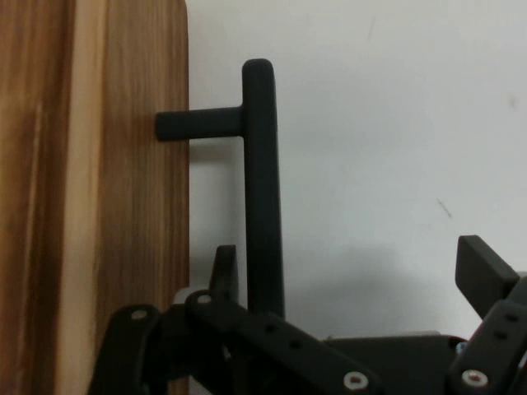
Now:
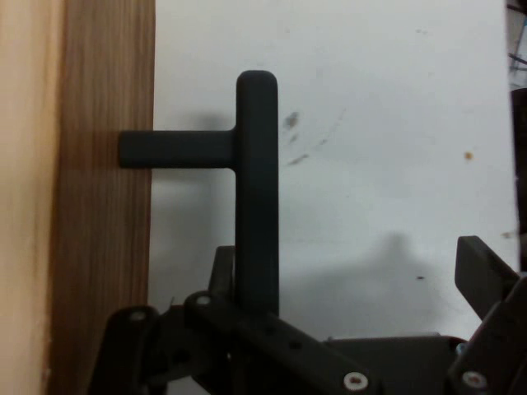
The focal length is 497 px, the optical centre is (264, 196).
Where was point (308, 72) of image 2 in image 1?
out of view
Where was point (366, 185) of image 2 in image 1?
out of view
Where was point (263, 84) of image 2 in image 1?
moved
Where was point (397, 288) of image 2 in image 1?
out of view
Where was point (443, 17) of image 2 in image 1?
out of view
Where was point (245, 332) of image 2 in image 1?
on the gripper
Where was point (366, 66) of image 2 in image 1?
out of view
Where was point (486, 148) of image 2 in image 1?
out of view
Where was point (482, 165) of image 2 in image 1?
out of view
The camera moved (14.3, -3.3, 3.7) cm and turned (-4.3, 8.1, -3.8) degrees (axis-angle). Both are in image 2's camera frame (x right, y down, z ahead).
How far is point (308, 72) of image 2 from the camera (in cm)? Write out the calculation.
In image 1: out of view, so can't triangulate
Depth by eye ≈ 24.5 cm
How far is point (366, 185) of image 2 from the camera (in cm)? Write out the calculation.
In image 1: out of view, so can't triangulate
Depth by eye ≈ 23.6 cm
